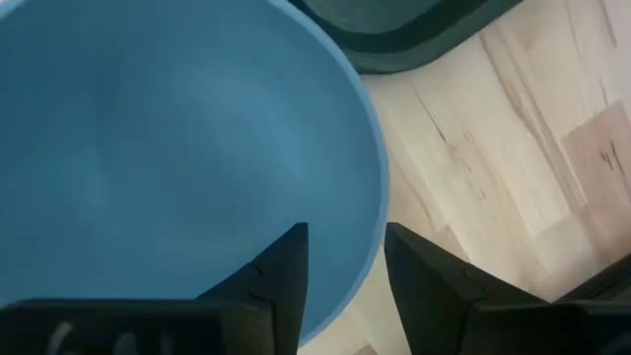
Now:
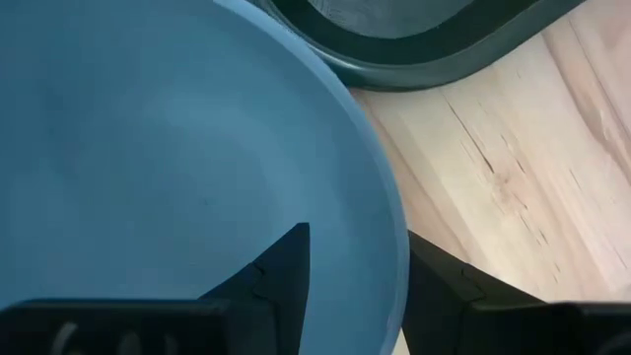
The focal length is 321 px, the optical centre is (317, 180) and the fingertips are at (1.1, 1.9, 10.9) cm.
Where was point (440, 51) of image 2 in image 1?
[405, 44]
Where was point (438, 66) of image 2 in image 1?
[404, 56]
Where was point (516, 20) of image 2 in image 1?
[459, 24]
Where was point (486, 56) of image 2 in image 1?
[439, 50]
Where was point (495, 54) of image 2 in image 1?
[446, 48]
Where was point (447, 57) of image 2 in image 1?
[410, 49]
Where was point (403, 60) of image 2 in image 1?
[379, 49]
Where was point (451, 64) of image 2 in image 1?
[414, 55]
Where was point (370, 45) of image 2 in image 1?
[353, 37]
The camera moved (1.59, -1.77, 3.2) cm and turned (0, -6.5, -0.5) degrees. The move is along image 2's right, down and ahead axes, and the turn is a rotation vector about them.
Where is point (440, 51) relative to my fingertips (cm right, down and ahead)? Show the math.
In image 1: (405, 44)
Lens distortion: small, but the shift is too small to rely on once the turn is undone
Depth by eye ≈ 11.3 cm
Right of the camera = (x - centre x) * depth / focal length = (440 - 317) * 11.3 / 321 = 4.3 cm
Down from the camera = (y - centre y) * depth / focal length = (51 - 180) * 11.3 / 321 = -4.5 cm
From the fingertips = (right, down, depth) - fingertips = (4.3, -4.5, 11.3) - (1.1, 1.9, 10.9) = (3.2, -6.4, 0.4) cm
If I closed now, would that point be between the fingertips? no
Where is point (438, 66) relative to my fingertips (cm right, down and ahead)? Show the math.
In image 1: (404, 56)
Lens distortion: small
Corrected for the turn = (404, 56) rotated by (0, 6.5, 0.5) degrees = (446, 52)
Parallax in y = 52 - 66 = -14 px
Pixels from centre = 52 - 180 = -128 px
Depth = (focal length * move down - pixels from centre * move ahead) / parallax = (321 * (-1.77) - (-128) * 3.2) / (-14) = (-568.17 - (-409.6)) / (-14) = -158.57 / (-14) = 11.3 cm
Right of the camera = (x - centre x) * depth / focal length = (438 - 317) * 11.3 / 321 = 4.3 cm
Down from the camera = (y - centre y) * depth / focal length = (66 - 180) * 11.3 / 321 = -4.0 cm
From the fingertips = (right, down, depth) - fingertips = (4.3, -4.0, 11.3) - (1.1, 1.9, 10.9) = (3.2, -5.9, 0.4) cm
If I closed now, would that point be between the fingertips? no
